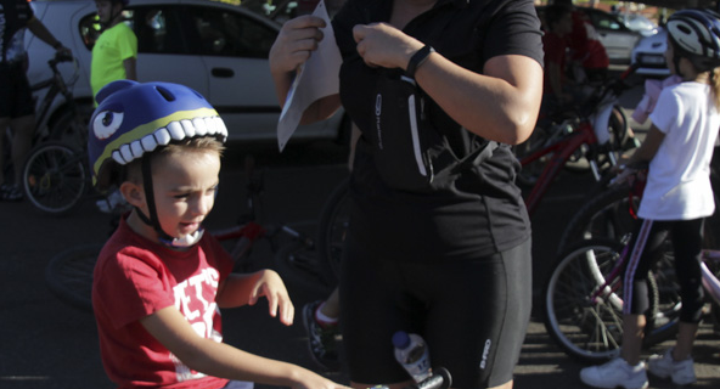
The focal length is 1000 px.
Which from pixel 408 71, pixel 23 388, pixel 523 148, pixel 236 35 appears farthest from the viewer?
pixel 236 35

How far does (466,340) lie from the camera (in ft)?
7.64

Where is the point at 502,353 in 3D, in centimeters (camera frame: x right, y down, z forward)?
(34, 37, 235)

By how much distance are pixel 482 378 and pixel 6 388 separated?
112 inches

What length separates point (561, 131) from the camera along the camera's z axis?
19.4 feet

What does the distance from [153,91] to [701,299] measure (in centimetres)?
302

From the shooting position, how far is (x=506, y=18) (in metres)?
2.20

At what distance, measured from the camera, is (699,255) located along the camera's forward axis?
4337 millimetres

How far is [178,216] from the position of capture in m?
2.21

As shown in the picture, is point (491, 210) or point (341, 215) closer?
point (491, 210)

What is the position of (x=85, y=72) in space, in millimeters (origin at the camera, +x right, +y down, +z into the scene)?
(-2514, -1121, 9147)

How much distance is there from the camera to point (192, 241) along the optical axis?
2.29 m

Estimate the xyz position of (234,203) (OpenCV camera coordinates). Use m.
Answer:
(-1.08, 0.08, 8.57)

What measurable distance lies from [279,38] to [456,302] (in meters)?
0.77

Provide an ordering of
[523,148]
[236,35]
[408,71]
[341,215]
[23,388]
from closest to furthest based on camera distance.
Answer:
1. [408,71]
2. [23,388]
3. [341,215]
4. [523,148]
5. [236,35]

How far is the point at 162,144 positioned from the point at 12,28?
643 cm

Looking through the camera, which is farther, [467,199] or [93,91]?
[93,91]

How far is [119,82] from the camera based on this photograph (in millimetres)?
2293

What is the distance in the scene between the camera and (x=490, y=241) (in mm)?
2324

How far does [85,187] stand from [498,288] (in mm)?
6263

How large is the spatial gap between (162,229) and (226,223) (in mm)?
5670

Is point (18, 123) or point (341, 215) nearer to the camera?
point (341, 215)

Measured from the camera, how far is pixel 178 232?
2252mm
